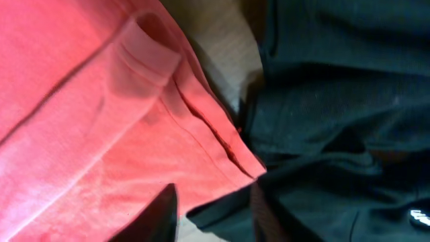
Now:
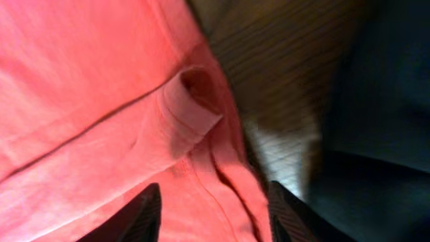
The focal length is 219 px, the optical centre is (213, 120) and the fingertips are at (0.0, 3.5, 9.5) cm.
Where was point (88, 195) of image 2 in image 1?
[67, 168]
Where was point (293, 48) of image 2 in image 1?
out of view
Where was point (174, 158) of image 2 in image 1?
[147, 106]
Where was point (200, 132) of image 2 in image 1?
[166, 73]
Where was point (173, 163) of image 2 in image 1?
[146, 111]
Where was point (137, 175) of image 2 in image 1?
[113, 133]
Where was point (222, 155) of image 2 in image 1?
[190, 91]
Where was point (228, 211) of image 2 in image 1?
[204, 143]
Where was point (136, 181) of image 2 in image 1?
[113, 138]
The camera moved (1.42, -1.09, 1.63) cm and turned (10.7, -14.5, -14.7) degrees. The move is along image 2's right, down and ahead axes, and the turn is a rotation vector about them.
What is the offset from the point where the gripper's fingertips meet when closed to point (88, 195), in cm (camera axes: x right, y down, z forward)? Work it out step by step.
Same point in image 1: (67, 168)
Lens distortion: small
Without the rotation = (67, 168) rotated by (-10.7, 14.5, 14.7) degrees = (121, 174)
Disparity in x = 121 - 88 = 33 px
Pixels from centre = 121 - 213 = -92 px
Depth = (focal length * move right - pixels from centre * move ahead) / disparity = (219 * 1.42 - (-92) * 1.63) / 33 = (310.98 - (-149.96)) / 33 = 460.94 / 33 = 14.0 cm
Right of the camera: about -8.1 cm
Down from the camera: about 4.9 cm
Offset = (right, down, depth) - fingertips = (-8.1, 4.9, 14.0) - (0.0, 3.5, 9.5) = (-8.1, 1.4, 4.5) cm
Between the fingers? no
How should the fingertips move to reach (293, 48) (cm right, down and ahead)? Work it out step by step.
Same point in image 1: out of view, so can't triangulate
Depth: about 10.2 cm
Right of the camera = (x - centre x) * depth / focal length = (293 - 213) * 10.2 / 219 = 3.7 cm
Down from the camera = (y - centre y) * depth / focal length = (48 - 120) * 10.2 / 219 = -3.4 cm
Offset = (right, down, depth) - fingertips = (3.7, -3.4, 10.2) - (0.0, 3.5, 9.5) = (3.7, -6.9, 0.7) cm
Between the fingers? no
